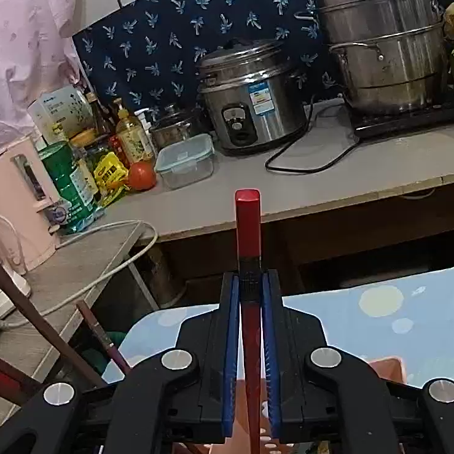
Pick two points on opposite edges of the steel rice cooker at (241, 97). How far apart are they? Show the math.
Real span ~ 23.0 cm
Edge pixels: (207, 110), (294, 78)
Span in pixels = sqrt((294 - 207)**2 + (110 - 78)**2) = 93 px
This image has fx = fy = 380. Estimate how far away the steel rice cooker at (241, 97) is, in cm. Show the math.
Depth = focal length * real span / span in pixels = 380 * 23.0 / 93 = 94.0 cm
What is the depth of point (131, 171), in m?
0.958
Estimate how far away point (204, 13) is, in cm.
106.5
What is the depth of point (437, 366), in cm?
31.6
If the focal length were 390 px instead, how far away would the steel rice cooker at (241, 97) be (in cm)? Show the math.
Depth = focal length * real span / span in pixels = 390 * 23.0 / 93 = 96.5 cm
